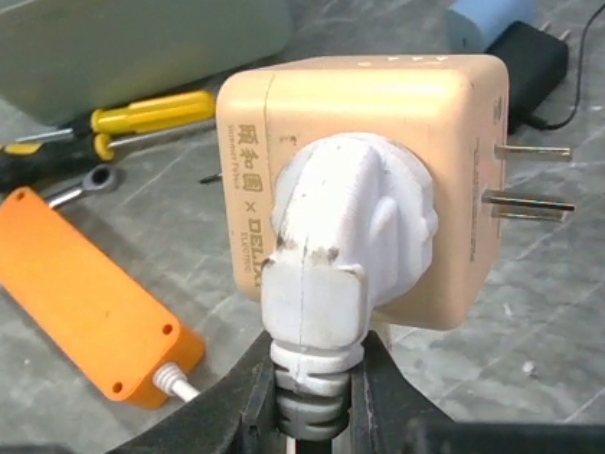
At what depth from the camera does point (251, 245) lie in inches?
5.72

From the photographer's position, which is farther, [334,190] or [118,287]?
[118,287]

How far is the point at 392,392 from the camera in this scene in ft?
0.323

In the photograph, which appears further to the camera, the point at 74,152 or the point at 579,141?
the point at 74,152

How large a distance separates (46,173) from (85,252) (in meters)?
0.089

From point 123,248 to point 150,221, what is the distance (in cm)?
2.3

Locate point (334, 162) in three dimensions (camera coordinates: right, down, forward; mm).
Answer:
(6, -11, 111)

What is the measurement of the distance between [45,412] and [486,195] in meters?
0.302

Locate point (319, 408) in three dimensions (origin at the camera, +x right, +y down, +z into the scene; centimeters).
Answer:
(0.3, 3.2, 10.8)

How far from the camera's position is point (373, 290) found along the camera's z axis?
11.1 cm

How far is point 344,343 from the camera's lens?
106 millimetres

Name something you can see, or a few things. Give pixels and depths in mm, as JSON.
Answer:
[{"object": "beige cube socket", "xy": [347, 94], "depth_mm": 126}, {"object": "white plug", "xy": [347, 231], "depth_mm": 105}]

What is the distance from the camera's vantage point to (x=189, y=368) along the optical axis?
0.323 meters

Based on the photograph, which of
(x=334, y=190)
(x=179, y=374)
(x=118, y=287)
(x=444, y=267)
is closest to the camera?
(x=334, y=190)

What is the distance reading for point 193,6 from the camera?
35.8 cm

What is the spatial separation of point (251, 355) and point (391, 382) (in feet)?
0.101

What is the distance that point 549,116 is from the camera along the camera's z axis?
331 millimetres

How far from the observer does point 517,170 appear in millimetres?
323
